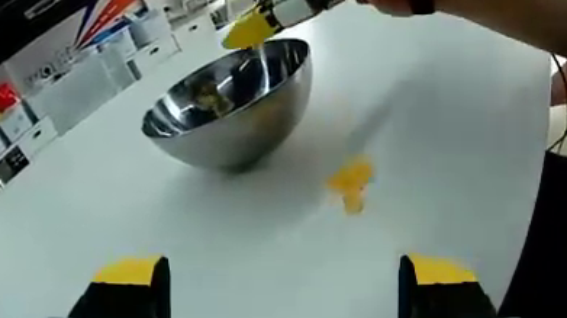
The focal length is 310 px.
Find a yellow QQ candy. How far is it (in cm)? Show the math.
Pixel: (353, 183)
Opposite edges: (340, 197), (373, 172)
Apparent span = √((373 - 340)² + (197 - 172)²) = 41 px
Real span ≈ 3.6 cm
Depth = focal length · real span / apparent span = 310 · 3.6 / 41 = 27.2 cm
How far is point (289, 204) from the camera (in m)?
0.265
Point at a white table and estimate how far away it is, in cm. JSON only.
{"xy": [290, 238], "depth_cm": 23.0}
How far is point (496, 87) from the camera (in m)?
0.279
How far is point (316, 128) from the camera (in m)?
0.352
